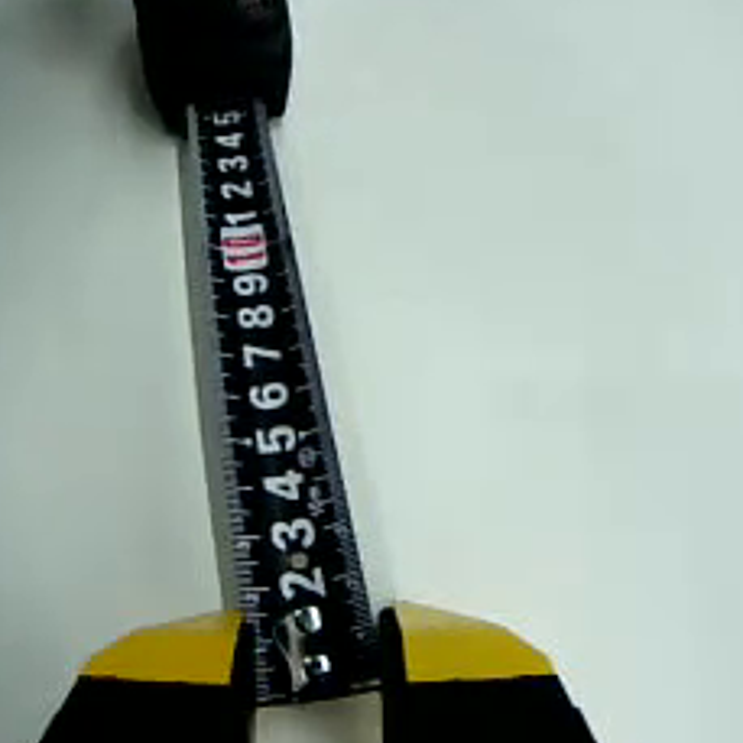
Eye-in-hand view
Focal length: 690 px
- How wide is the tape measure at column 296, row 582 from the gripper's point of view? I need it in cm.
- approximately 2.6 cm
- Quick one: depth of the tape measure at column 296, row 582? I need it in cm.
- approximately 12.0 cm
